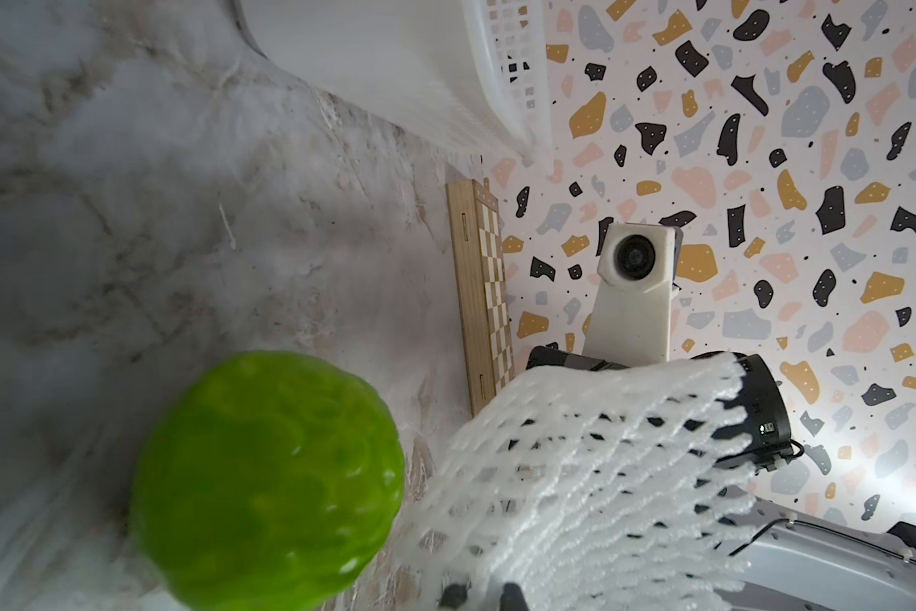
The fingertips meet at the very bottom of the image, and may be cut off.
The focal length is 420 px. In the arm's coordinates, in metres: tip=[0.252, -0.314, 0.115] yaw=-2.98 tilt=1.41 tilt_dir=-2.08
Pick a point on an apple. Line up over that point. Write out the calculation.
Apple: at (263, 489)
Where the gripper would land: (284, 603)
Gap right in the image ≈ -0.018 m
Gap up in the image ≈ 0.023 m
Image right, in the arm's axes = (cos(yaw), sin(yaw)) = (cos(-2.98), sin(-2.98)) = (-0.987, -0.161)
Image up, in the arm's axes = (-sin(yaw), cos(yaw)) = (0.161, -0.987)
Move = gap right · image right + gap up · image up = -0.018 · (-0.987, -0.161) + 0.023 · (0.161, -0.987) = (0.021, -0.020) m
Target = tip + move = (0.252, -0.314) + (0.021, -0.020) = (0.273, -0.334) m
Distance to move = √(0.021² + (-0.020)²) = 0.029 m
Lined up already (within 0.02 m)? 0.029 ≥ 0.02, so no
